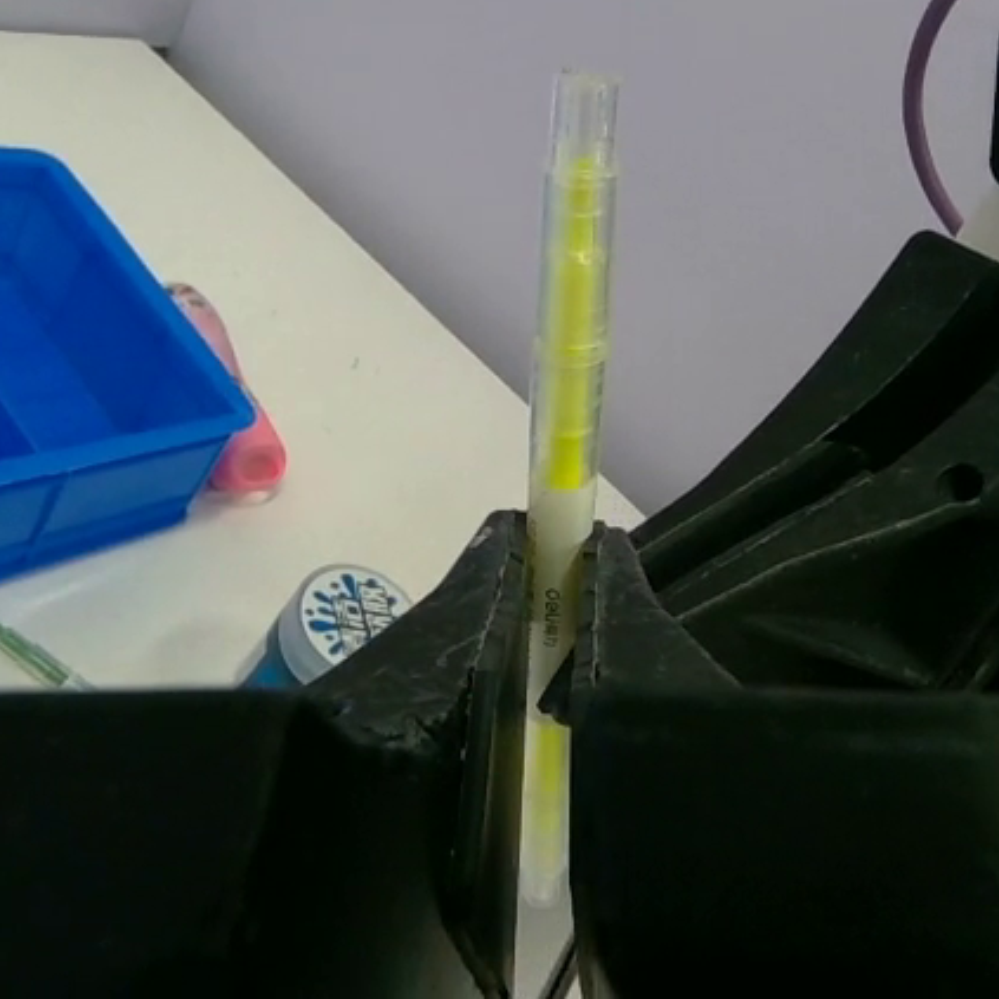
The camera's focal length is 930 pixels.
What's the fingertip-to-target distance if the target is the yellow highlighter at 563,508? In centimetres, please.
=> 2
